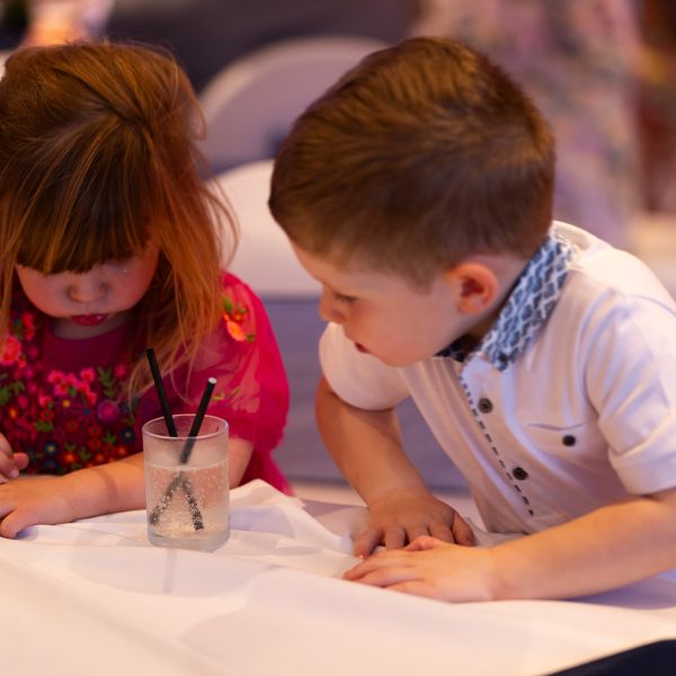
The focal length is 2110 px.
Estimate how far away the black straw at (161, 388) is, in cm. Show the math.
Edge pixels: (148, 348), (173, 437)
Actual span: about 6.4 cm
Span in the image = sqrt((173 - 148)^2 + (437 - 348)^2) = 92 px
Distance from the camera = focal length * actual span / span in the image = 2110 * 6.4 / 92 = 146.8 cm
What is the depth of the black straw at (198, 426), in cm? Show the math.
Edge pixels: (213, 377), (182, 464)
Actual span: about 6.3 cm
Span in the image = sqrt((213 - 182)^2 + (464 - 377)^2) = 92 px
Distance from the camera = focal length * actual span / span in the image = 2110 * 6.3 / 92 = 144.5 cm
